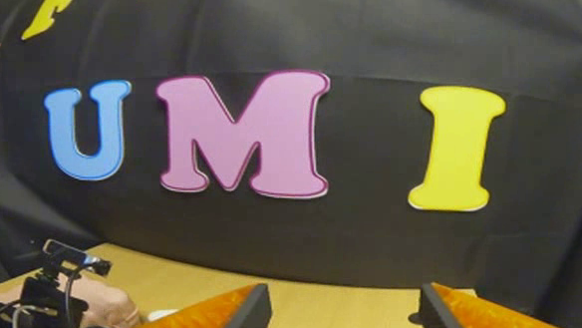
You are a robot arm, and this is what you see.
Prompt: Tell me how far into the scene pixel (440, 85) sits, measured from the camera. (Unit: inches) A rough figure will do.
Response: 19 inches.

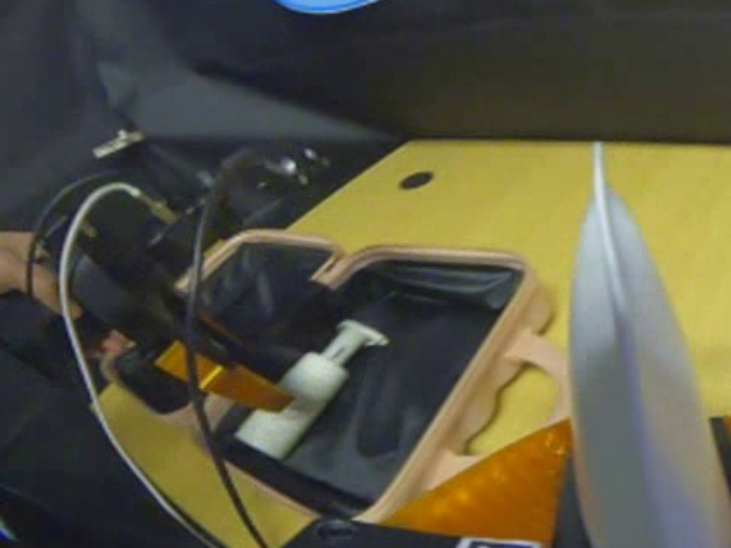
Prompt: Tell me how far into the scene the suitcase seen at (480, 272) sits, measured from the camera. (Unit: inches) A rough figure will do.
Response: 17 inches.

